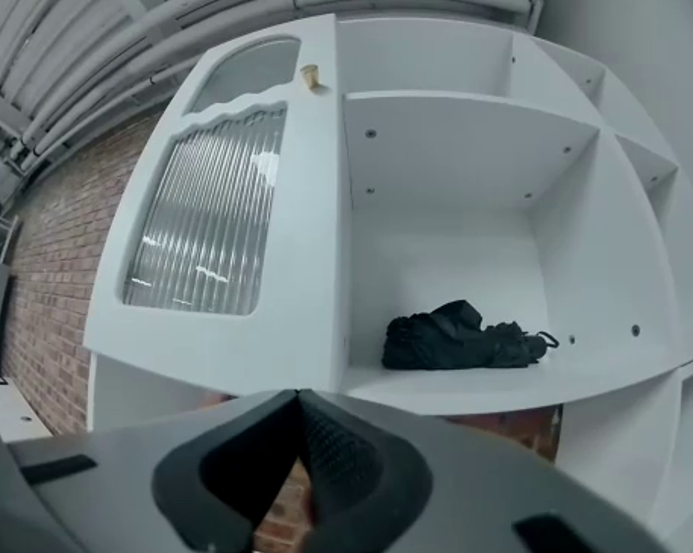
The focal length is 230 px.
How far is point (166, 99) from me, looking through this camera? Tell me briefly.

In camera coordinates, point (166, 99) has a depth of 87.0 centimeters.

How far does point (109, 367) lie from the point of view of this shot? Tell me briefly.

Relative to the camera, point (109, 367) sits at a depth of 18.0 centimeters.

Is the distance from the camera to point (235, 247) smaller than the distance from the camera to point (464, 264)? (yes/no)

Yes.

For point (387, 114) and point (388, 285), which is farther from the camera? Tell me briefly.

For point (387, 114) versus point (388, 285), the deeper object is point (388, 285).

